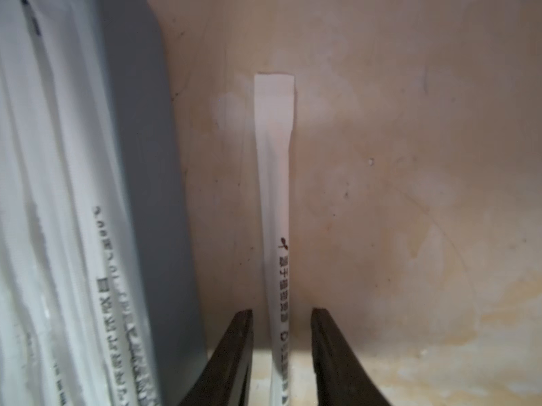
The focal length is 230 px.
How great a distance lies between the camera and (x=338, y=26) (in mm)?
81

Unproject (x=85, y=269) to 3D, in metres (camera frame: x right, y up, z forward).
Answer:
(-0.060, -0.020, 0.075)

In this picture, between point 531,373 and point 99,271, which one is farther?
point 531,373

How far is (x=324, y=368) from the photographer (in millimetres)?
81

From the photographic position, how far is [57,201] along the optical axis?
0.243 ft

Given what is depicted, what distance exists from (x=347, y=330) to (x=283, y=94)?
0.312 ft

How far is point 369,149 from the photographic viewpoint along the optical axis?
0.09 m

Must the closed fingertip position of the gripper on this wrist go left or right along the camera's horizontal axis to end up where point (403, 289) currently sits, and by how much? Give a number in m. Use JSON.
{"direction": "right", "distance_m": 0.053}

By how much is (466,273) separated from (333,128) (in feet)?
0.25

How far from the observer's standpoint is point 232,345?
0.250ft

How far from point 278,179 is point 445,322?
90 mm

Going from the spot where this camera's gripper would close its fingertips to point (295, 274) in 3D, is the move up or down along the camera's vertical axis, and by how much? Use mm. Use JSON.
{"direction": "up", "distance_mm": 22}

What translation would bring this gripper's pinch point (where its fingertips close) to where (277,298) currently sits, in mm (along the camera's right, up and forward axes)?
(0, 12, 1)

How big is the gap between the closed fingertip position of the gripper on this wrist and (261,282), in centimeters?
2.0

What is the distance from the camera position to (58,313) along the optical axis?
85mm

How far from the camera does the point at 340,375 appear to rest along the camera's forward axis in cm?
6.5

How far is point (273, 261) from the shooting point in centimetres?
9.5

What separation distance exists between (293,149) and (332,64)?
3.2cm

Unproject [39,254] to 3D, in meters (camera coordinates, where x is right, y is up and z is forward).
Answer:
(-0.080, -0.017, 0.081)

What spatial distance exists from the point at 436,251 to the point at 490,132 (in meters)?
0.05

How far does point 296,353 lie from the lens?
0.10 meters

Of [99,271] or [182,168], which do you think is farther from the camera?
[182,168]

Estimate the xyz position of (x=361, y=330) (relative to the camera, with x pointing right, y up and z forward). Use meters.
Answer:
(0.040, -0.052, 0.098)

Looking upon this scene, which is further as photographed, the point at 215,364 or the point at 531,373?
the point at 531,373
